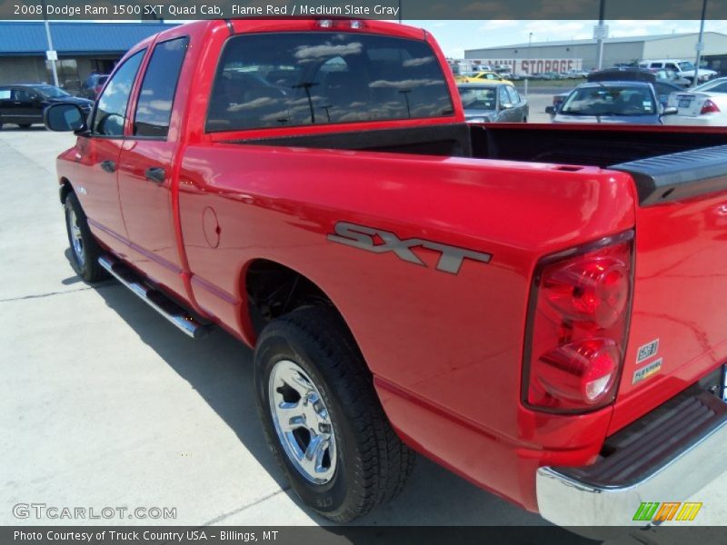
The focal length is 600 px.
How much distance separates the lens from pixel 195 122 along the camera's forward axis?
312 cm

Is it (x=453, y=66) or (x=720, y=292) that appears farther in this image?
(x=453, y=66)

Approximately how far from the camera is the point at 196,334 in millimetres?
3352

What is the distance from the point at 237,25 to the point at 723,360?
2.80 meters

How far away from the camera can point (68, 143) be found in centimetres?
1803

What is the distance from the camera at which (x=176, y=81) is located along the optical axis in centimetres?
326

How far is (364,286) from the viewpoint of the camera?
2004mm

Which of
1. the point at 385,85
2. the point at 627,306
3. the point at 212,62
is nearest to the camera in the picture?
the point at 627,306

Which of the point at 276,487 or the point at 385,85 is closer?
the point at 276,487

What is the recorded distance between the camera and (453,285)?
1.71 m

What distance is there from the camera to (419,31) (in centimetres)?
411

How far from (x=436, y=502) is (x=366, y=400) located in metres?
0.84

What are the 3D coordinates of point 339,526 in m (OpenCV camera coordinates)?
(-0.10, 1.10, 2.62)

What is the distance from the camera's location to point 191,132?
10.2 ft

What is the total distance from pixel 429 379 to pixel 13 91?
24621 mm

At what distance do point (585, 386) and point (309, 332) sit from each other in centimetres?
111

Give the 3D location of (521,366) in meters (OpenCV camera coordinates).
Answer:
(0.42, 0.25, 1.61)

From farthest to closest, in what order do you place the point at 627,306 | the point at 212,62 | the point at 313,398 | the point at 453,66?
the point at 453,66, the point at 212,62, the point at 313,398, the point at 627,306

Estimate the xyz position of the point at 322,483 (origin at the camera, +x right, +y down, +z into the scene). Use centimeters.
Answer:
(-18, 89, 256)

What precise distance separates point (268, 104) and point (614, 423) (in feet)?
8.05

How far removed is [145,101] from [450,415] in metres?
2.81

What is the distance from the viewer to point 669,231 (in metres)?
1.70

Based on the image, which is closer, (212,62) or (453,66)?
(212,62)
